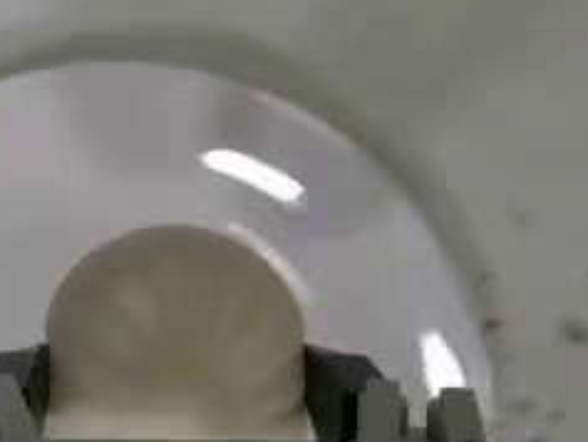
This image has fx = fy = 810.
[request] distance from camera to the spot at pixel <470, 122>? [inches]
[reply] 14.9 in.
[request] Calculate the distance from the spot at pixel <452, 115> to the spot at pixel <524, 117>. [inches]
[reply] 1.3 in.
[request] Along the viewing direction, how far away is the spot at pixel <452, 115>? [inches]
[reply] 14.8 in.
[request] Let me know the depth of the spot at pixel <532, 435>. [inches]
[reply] 15.7 in.
